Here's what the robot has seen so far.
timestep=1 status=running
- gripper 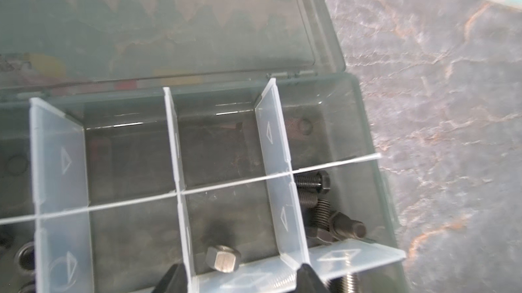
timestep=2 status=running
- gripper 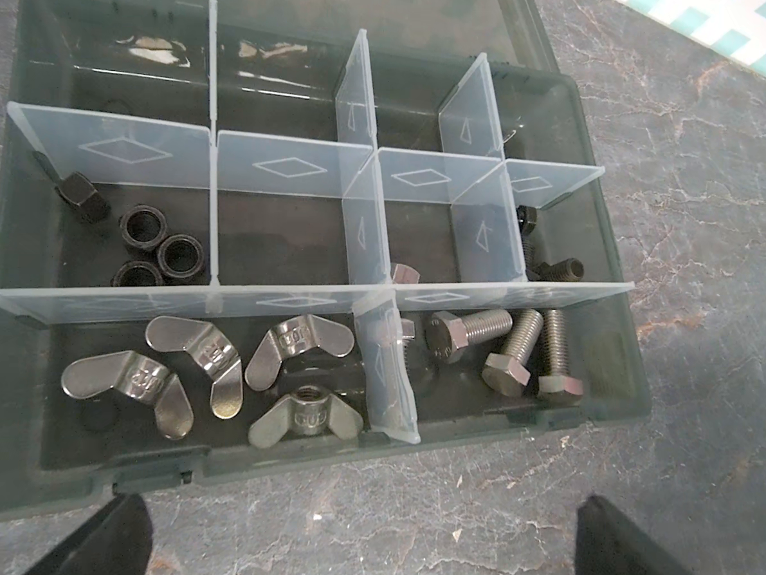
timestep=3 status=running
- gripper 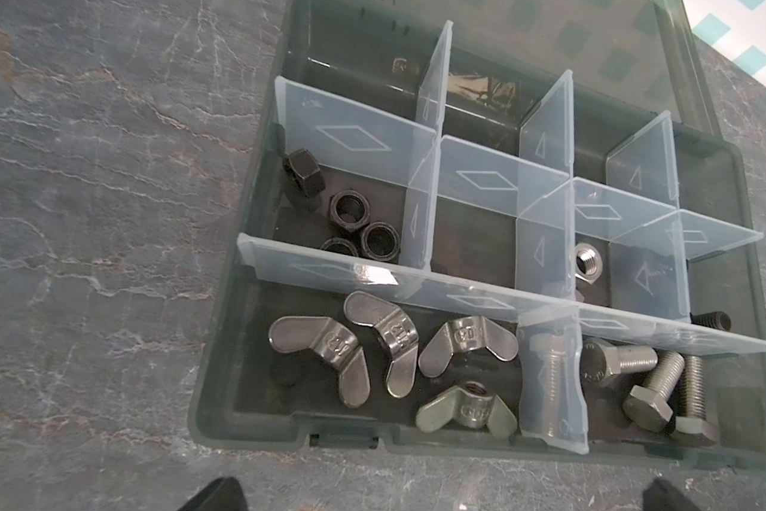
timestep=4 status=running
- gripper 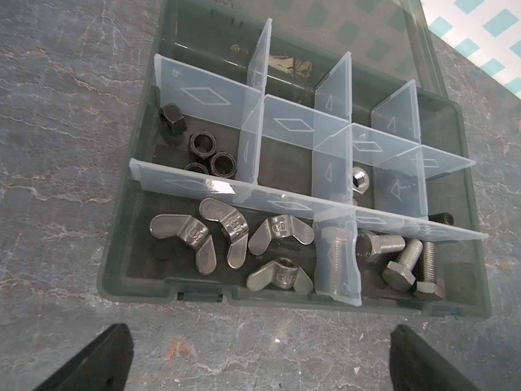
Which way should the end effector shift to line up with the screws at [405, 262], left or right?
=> Right.
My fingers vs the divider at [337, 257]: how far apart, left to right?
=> Right 2.4 inches.
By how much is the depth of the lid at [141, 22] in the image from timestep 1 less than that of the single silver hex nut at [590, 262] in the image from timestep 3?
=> 2.1 inches.
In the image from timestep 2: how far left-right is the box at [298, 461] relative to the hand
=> Left 0.8 inches.
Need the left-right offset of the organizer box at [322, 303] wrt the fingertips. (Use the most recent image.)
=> Right 1.8 inches.
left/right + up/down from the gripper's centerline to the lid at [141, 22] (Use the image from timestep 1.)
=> Left 3.5 inches and up 3.8 inches.
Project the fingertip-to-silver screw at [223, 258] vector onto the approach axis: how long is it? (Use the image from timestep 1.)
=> 2.0 inches.
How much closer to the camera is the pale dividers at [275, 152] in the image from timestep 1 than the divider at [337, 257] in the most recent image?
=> 1.0 inches.
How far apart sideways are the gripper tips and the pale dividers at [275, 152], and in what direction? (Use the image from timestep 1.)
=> Right 1.1 inches.
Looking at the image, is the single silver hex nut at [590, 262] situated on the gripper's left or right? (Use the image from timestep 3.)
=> Right.
